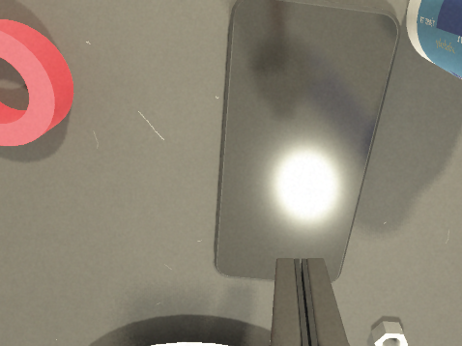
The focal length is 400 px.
Input: Distance of the phone from the lens?
1) 20 cm
2) 13 cm
Output: 1) 20 cm
Input: Check whether the roll of tape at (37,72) lies right of the TCP.
1) Yes
2) No
Output: 2) No
Input: To aim at the nut, where should the TCP go, across and up or down?
1) 7 cm to the right, 12 cm down
2) 7 cm to the right, 12 cm up
3) 7 cm to the left, 12 cm down
4) 7 cm to the left, 12 cm up
Output: 1) 7 cm to the right, 12 cm down
Input: Advance the TCP 14 cm along its approach direction: would it remain short of the nut?
1) Yes
2) No
Output: 2) No
